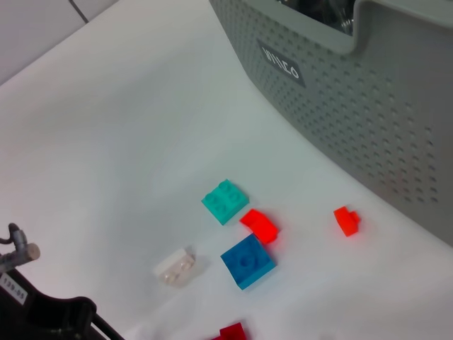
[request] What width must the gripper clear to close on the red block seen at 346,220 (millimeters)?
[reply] 16 millimeters
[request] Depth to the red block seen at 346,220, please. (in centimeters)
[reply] 31.3 centimeters
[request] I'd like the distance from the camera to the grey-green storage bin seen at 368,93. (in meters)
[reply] 0.223 meters
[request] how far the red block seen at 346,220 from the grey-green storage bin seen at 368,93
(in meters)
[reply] 0.119 meters
